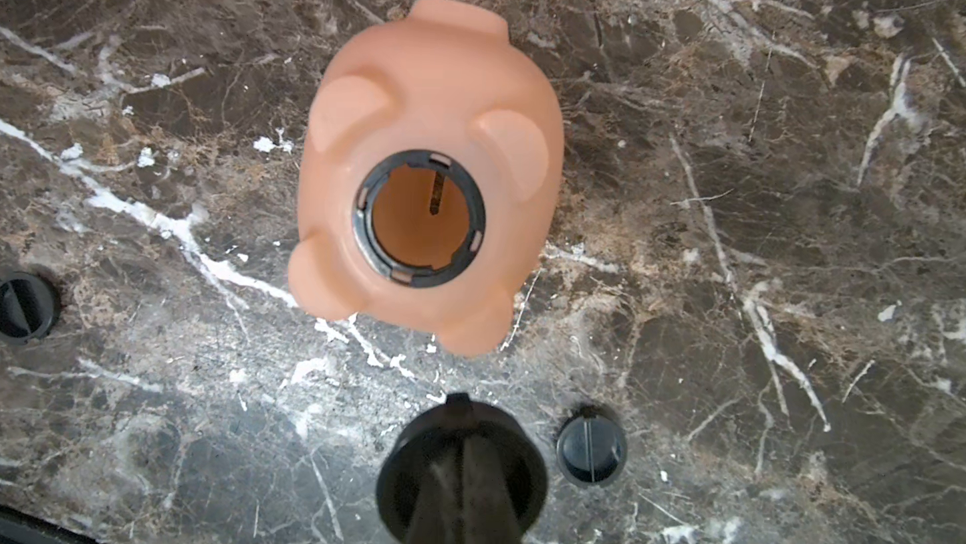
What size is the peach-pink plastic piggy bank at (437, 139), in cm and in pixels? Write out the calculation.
Real span ~ 10.8 cm
Opposite edges: (389, 322), (473, 6)
Span in pixels = sqrt((473 - 389)**2 + (322 - 6)**2) = 327 px
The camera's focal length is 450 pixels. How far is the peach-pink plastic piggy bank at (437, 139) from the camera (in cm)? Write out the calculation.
Distance from the camera = focal length * real span / span in pixels = 450 * 10.8 / 327 = 14.9 cm
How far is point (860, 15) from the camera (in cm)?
24.7
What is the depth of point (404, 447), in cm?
9.1
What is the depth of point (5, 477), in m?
0.241
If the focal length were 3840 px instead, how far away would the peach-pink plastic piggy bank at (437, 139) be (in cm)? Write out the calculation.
Distance from the camera = focal length * real span / span in pixels = 3840 * 10.8 / 327 = 126.8 cm
